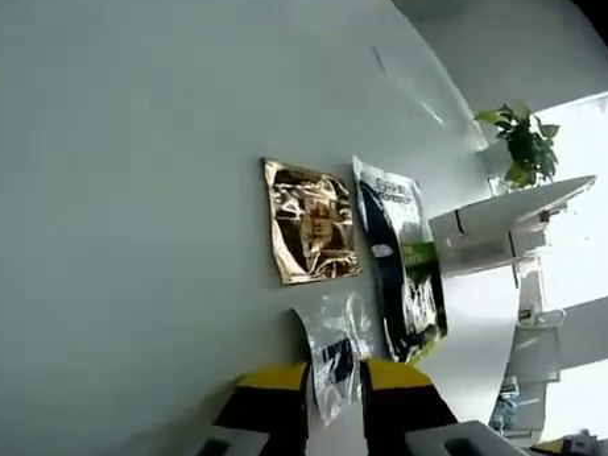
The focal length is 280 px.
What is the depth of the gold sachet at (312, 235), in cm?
15.1
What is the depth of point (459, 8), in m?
1.959
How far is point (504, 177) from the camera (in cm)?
93.2
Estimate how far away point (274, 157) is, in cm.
14.3
